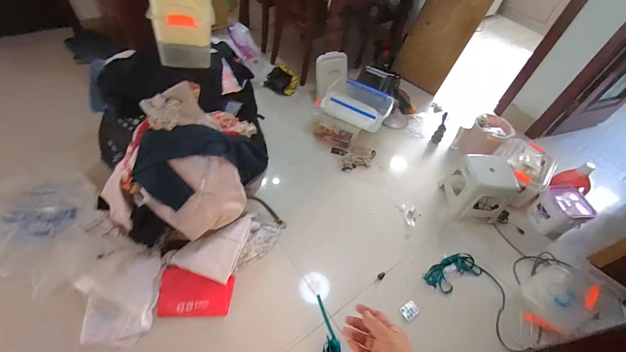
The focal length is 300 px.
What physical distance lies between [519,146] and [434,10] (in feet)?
3.78

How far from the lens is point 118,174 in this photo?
1.32 metres

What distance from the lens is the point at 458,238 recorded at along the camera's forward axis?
4.758 ft

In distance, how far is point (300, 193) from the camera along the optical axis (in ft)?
5.28

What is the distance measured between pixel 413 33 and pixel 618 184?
1.71 meters

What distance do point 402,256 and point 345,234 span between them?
0.28 metres

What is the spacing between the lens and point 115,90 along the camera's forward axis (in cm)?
136.0

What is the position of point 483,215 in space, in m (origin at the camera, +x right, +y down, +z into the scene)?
(0.866, 0.203, 1.505)

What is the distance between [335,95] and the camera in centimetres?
180.6

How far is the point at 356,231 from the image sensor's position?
1465mm

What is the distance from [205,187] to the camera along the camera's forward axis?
1.15 m

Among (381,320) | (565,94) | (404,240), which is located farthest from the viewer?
(565,94)

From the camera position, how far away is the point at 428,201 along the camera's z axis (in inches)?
61.96

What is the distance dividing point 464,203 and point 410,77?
125.4 centimetres

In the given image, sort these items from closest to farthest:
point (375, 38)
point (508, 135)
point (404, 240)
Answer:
point (404, 240) → point (508, 135) → point (375, 38)

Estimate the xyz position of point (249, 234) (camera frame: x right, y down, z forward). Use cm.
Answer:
(-29.5, 27.2, 136.9)

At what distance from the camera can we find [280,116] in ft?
6.63

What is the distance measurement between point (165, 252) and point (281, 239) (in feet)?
1.66

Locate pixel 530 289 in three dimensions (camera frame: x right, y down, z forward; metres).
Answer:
(0.916, 0.481, 1.247)

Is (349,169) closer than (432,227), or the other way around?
(432,227)

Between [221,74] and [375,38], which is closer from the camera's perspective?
[221,74]

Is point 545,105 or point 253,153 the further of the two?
point 545,105

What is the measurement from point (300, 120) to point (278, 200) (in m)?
0.69
